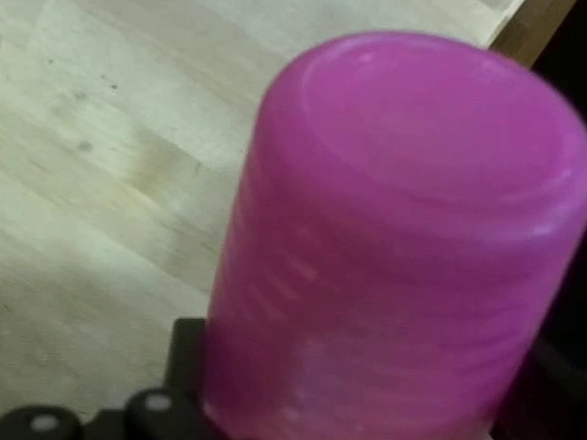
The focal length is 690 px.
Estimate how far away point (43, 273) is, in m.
0.29
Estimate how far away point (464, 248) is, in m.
0.11
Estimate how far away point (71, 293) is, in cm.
29.2
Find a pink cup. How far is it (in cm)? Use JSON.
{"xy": [421, 180], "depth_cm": 11.2}
